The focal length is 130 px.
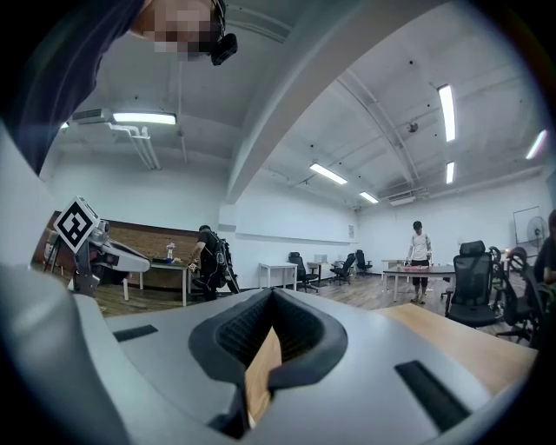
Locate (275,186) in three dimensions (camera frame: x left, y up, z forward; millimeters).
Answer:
(2, 1143, 3818)

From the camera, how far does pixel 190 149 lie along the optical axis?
2.28 m

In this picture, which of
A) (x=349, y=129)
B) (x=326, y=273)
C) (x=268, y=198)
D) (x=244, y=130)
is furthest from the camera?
(x=326, y=273)

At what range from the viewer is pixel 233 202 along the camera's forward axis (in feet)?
9.29

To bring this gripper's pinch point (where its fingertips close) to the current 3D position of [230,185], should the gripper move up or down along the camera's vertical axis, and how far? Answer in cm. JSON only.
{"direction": "up", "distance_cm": 80.4}

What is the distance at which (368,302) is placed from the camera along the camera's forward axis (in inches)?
83.13

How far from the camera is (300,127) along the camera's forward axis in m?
2.18

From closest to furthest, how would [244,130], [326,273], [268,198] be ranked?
1. [244,130]
2. [268,198]
3. [326,273]

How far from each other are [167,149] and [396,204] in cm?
734.3

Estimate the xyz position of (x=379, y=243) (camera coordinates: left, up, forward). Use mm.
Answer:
(-4274, -794, 4558)

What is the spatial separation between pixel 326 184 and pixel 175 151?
4418 millimetres

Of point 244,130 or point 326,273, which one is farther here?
point 326,273

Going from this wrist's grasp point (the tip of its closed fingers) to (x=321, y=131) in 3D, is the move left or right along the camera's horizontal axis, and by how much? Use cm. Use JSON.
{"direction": "right", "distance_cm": 94.0}

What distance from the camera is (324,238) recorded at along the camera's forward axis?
4.47m

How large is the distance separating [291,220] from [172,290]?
360.2 cm

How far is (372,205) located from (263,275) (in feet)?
17.51

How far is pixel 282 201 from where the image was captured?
3.87 m

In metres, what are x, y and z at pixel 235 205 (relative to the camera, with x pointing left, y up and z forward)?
(0.924, 0.441, 2.930)

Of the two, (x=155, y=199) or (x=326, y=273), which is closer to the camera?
(x=155, y=199)

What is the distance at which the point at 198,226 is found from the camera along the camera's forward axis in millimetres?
2658

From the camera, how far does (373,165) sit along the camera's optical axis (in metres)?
3.01

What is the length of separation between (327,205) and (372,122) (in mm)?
3273

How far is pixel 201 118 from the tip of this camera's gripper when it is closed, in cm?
283.9

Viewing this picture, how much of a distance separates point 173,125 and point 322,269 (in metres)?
5.51

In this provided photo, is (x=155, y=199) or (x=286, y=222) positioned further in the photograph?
(x=286, y=222)

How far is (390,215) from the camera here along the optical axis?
423.1 centimetres

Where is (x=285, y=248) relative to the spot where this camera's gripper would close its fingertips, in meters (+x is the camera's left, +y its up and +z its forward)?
(-0.284, -0.633, 3.652)
